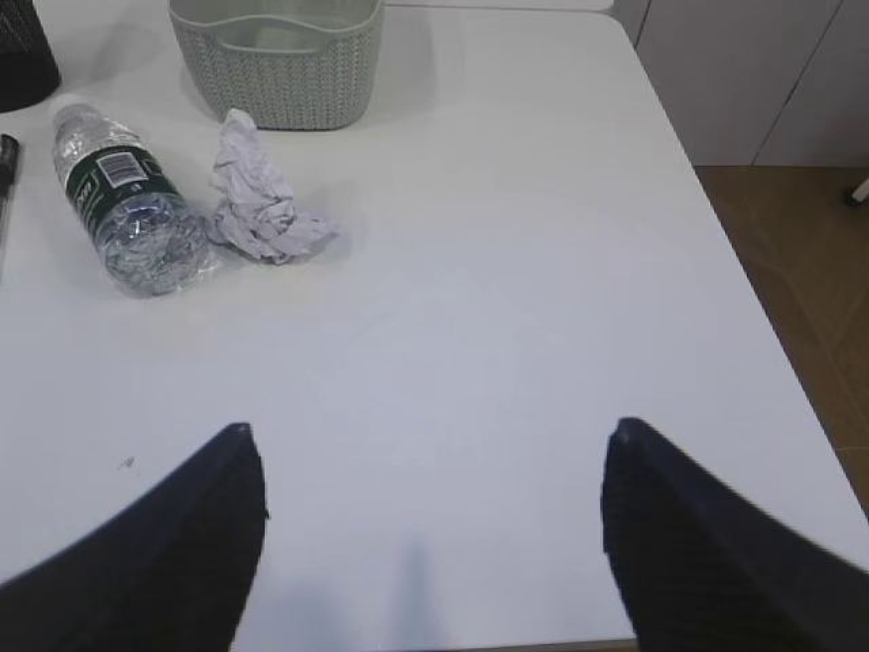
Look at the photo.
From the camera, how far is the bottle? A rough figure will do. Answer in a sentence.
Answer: The depth is 387 mm.
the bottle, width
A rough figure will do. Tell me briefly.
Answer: roughly 56 mm
